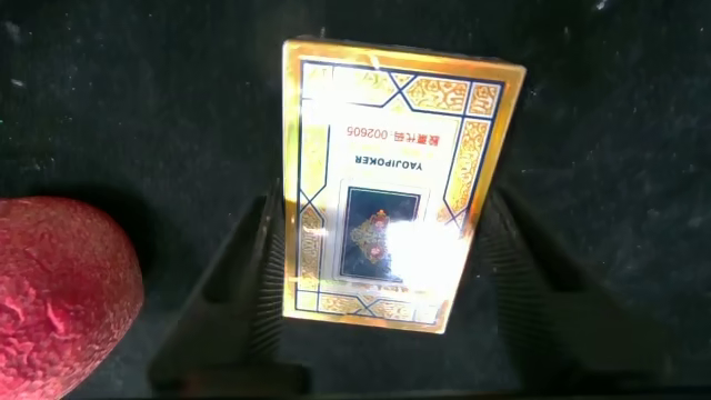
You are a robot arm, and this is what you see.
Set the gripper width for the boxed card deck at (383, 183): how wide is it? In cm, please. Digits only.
6.2

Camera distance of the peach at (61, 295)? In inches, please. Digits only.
4.0

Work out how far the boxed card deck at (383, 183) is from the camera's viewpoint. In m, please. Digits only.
0.107

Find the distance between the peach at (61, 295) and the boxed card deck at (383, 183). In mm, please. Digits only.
98

